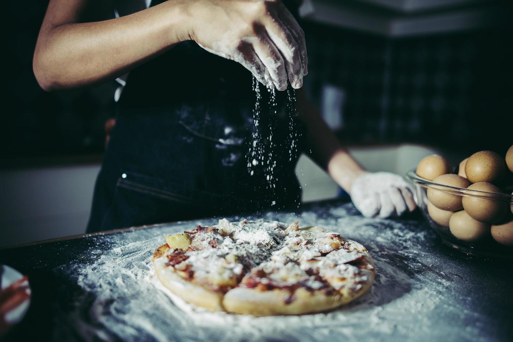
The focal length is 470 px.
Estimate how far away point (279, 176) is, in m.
0.799
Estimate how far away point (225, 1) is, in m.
0.544
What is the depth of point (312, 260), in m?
0.525
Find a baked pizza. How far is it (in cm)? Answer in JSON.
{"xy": [264, 268], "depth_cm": 50.5}
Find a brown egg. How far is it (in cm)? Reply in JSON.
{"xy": [484, 204], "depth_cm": 55.1}
